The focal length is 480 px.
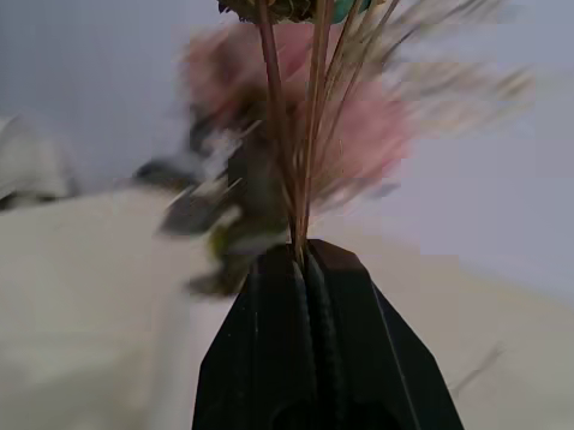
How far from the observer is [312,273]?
8.2 centimetres

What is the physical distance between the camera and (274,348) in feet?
0.210

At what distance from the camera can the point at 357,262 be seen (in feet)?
0.272

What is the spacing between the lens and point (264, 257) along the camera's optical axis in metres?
0.085

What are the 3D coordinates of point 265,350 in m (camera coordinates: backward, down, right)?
(-0.064, 0.018, -0.003)

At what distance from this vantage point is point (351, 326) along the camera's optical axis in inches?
2.66

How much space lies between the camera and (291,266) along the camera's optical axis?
0.265 feet

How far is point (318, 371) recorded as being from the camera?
6.9 cm

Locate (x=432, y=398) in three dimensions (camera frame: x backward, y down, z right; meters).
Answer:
(-0.062, 0.024, 0.019)

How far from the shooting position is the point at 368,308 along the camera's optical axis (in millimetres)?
71

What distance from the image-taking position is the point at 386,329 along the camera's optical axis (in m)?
0.069
